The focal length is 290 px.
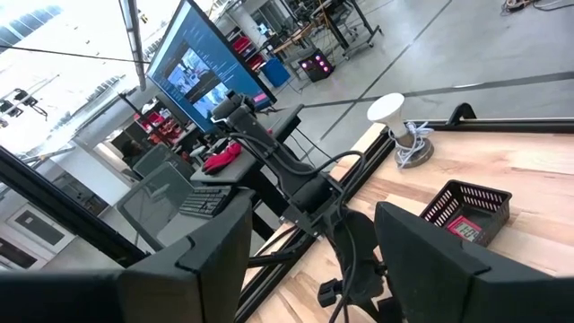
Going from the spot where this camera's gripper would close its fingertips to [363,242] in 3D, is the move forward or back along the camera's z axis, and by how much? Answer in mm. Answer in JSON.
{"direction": "forward", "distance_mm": 296}

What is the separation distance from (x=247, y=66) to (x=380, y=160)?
53.1cm

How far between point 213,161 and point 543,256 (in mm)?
1126

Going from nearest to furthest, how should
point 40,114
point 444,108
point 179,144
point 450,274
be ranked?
point 450,274, point 444,108, point 179,144, point 40,114

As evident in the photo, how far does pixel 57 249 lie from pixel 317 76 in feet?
16.77

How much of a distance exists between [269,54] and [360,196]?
16.877 feet

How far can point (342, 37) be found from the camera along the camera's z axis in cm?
509.9

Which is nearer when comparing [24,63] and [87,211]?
[87,211]

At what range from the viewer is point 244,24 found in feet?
17.14

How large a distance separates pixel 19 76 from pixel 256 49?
350.6 centimetres

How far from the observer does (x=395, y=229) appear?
9.0cm

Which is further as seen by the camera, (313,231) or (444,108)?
(444,108)

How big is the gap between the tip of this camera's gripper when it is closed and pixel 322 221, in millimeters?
356

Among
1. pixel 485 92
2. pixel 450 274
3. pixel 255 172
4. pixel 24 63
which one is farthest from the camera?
pixel 24 63

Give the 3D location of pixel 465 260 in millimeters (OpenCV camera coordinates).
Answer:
(39, 21, 63)

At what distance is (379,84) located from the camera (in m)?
3.69

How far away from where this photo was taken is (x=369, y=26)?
5.04 m

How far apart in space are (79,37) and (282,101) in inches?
124.39

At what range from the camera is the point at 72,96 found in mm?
4361

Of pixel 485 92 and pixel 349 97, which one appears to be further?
pixel 349 97

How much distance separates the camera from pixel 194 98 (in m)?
1.33

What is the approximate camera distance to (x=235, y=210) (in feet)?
0.31

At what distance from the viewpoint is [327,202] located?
474 mm

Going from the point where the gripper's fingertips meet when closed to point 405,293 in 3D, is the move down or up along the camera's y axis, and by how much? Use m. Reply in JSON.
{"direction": "down", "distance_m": 0.020}

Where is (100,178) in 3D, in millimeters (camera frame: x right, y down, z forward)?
(-3051, 251, 4737)

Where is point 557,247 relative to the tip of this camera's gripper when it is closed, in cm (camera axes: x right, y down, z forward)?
(37.7, 10.3, 30.6)

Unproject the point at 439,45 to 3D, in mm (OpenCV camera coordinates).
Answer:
(1821, -1402, 3455)
